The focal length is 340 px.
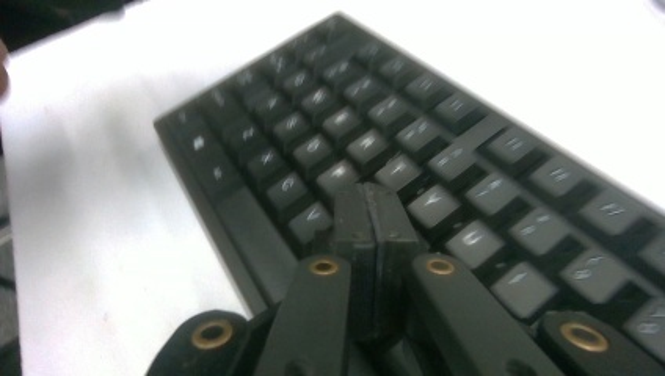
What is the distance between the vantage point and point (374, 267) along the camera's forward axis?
0.252 ft

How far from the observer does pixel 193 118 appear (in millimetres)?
173

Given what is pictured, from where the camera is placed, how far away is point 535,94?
0.171 meters

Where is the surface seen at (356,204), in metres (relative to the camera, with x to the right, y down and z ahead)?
(0.007, 0.004, 0.093)

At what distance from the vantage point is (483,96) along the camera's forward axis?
0.577 feet

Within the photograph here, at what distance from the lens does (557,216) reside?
0.373 ft

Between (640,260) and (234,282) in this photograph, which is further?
(234,282)

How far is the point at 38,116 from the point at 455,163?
264 millimetres

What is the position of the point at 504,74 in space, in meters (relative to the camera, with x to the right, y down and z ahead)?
(0.092, -0.061, 0.182)

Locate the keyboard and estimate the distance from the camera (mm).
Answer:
[377,133], 149 mm

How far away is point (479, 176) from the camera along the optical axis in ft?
0.413

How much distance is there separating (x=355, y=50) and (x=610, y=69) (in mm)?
131

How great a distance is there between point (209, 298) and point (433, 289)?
106mm

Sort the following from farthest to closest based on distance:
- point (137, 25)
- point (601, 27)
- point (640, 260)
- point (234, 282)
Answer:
1. point (137, 25)
2. point (601, 27)
3. point (234, 282)
4. point (640, 260)

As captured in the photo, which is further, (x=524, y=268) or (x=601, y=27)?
(x=601, y=27)

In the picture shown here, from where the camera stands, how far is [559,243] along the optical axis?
0.107m

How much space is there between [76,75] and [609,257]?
1.053 feet

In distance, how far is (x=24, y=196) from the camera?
0.187 metres
